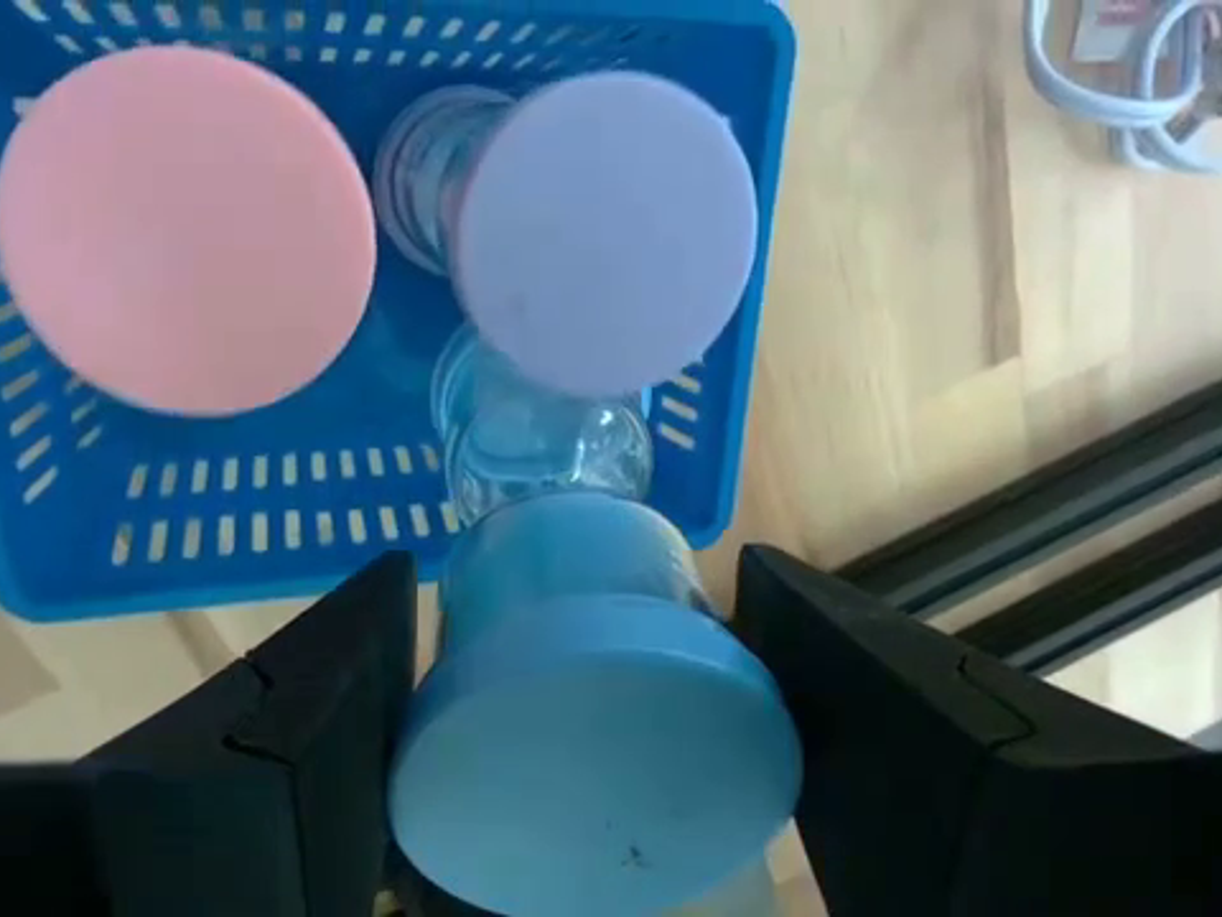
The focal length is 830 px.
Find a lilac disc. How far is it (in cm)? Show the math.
Pixel: (607, 215)
Edge pixels: (534, 379), (680, 87)
Size in the image = sqrt((680 - 534)^2 + (379 - 87)^2) = 326 px
Physical size ≈ 4.2 cm
Distance = focal length * physical size / size in the image = 830 * 4.2 / 326 = 10.7 cm
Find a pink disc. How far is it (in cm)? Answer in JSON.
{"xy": [182, 207], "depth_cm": 9.8}
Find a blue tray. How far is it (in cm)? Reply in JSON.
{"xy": [143, 510], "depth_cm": 18.3}
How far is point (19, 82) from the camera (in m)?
0.141
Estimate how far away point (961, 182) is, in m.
0.237
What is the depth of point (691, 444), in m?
0.191
